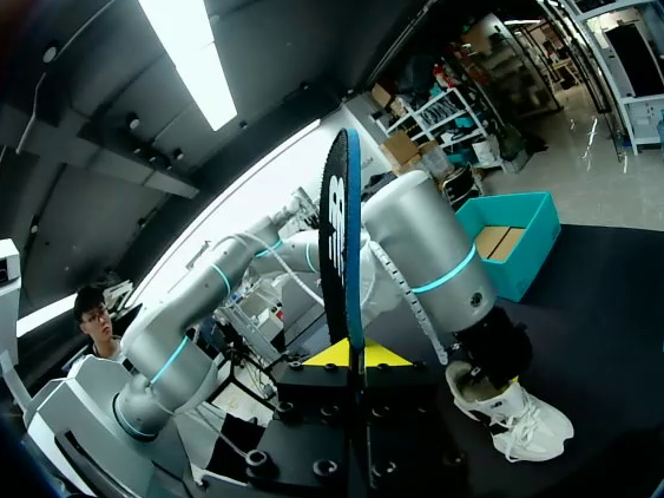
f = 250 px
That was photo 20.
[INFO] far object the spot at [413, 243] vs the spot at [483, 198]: the spot at [483, 198]
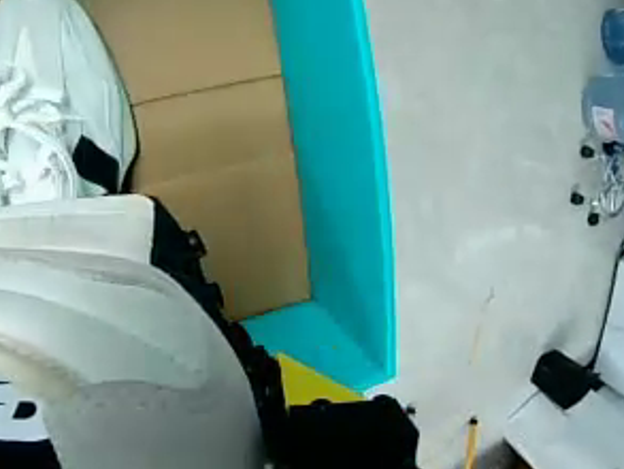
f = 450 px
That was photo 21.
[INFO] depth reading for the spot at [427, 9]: 124 centimetres
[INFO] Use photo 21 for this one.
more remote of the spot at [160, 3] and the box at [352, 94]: the spot at [160, 3]
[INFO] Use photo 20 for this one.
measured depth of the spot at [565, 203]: 143 centimetres
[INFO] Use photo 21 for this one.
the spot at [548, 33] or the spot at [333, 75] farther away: the spot at [548, 33]
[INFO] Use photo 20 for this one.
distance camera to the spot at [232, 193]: 459 centimetres
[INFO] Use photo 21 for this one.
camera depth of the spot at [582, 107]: 165 centimetres
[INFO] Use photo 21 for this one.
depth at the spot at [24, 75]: 21 centimetres
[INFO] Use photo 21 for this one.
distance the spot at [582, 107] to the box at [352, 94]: 188 centimetres
